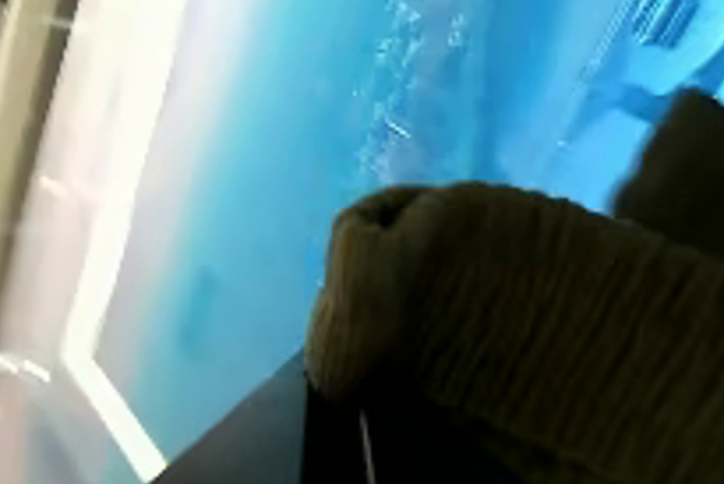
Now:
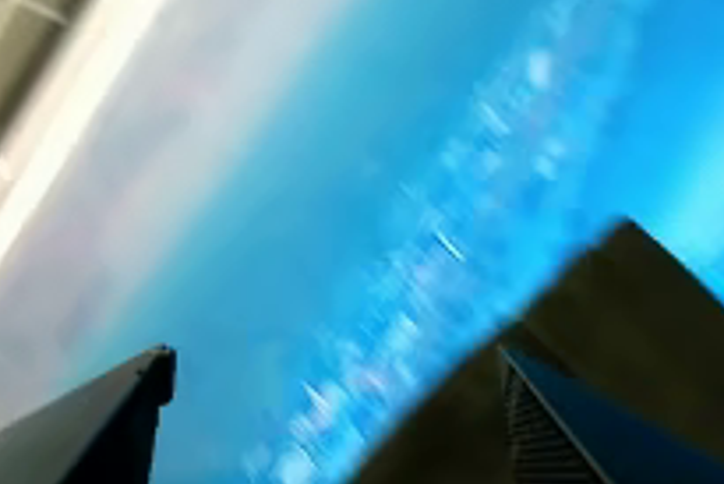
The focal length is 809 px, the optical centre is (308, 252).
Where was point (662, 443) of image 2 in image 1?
on the gripper
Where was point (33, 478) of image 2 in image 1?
on the gripper
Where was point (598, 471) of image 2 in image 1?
on the gripper
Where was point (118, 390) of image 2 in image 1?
on the gripper
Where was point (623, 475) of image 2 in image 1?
on the gripper
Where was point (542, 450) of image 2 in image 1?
on the gripper
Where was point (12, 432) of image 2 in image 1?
on the gripper
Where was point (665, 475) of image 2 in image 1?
on the gripper
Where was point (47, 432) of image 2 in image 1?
on the gripper
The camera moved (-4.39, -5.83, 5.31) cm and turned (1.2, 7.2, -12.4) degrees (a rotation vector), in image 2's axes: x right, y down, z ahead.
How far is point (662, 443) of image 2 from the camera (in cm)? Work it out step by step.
In image 1: it moves with the camera, so can't triangulate
Depth ~ 12.1 cm
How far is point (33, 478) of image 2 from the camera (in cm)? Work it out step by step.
In image 1: it moves with the camera, so can't triangulate
Depth ~ 10.9 cm
